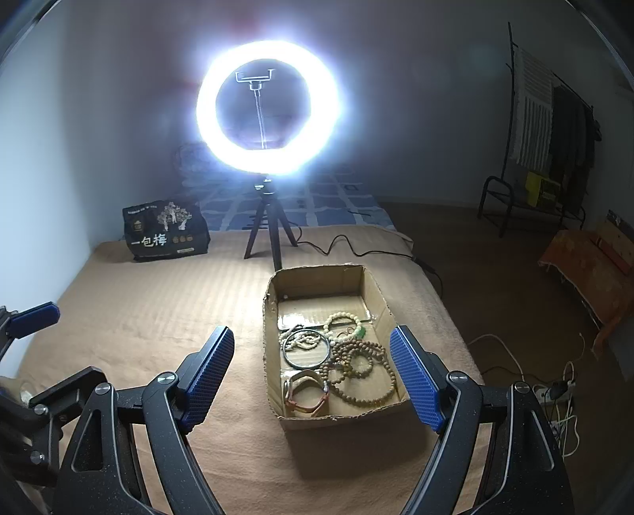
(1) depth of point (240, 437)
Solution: 23.6 centimetres, roughly.
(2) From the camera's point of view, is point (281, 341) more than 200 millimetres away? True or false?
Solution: True
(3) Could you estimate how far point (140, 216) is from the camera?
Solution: That's 51.0 centimetres.
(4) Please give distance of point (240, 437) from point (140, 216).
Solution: About 56.1 centimetres.
